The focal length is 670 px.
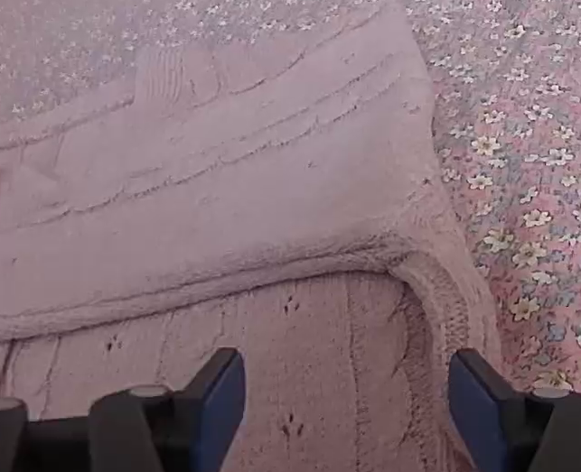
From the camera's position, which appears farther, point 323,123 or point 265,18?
point 265,18

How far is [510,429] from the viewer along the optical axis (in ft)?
0.303

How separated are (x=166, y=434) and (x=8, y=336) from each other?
193 mm

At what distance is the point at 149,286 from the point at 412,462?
0.128m

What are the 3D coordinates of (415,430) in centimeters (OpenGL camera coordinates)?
(3.5, -5.5, -18.3)

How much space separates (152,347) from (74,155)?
165 mm

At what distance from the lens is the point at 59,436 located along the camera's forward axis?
0.090 m

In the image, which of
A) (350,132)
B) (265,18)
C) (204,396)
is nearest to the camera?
(204,396)

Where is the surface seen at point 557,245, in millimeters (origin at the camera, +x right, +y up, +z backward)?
(90, -4, -216)

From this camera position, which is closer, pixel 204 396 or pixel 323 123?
pixel 204 396

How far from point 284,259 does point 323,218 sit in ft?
0.076

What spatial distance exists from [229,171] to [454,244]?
120 mm

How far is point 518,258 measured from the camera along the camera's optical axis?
21.9 cm

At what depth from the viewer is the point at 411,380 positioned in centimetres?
19.5

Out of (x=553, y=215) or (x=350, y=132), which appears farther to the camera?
(x=350, y=132)

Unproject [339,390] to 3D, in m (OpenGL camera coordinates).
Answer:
(0.015, -0.047, -0.202)

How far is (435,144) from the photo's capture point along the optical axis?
0.923 ft

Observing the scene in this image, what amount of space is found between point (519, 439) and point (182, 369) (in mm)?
155

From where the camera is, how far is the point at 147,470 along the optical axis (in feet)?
0.249

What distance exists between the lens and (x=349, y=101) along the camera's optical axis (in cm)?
31.1

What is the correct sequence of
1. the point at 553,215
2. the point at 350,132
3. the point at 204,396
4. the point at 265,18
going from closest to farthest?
1. the point at 204,396
2. the point at 553,215
3. the point at 350,132
4. the point at 265,18

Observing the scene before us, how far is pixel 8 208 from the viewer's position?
342 millimetres

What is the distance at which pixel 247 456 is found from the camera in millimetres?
195
